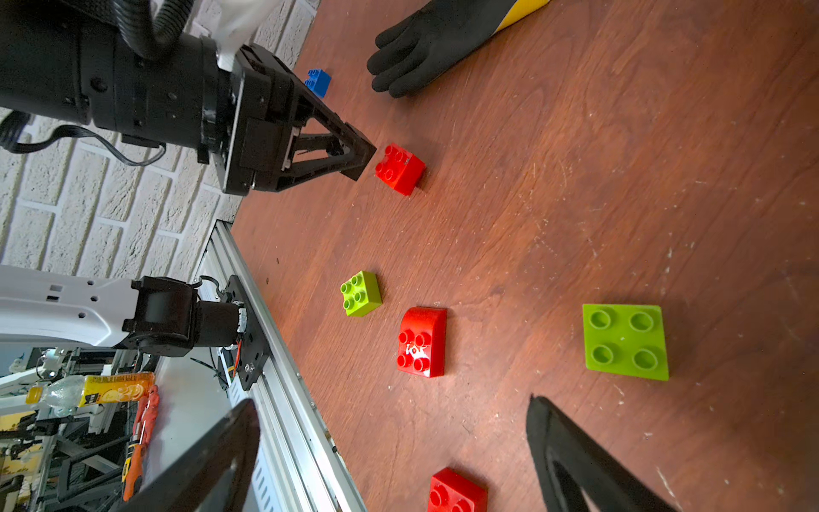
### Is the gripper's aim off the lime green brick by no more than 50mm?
no

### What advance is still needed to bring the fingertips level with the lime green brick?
45mm more.

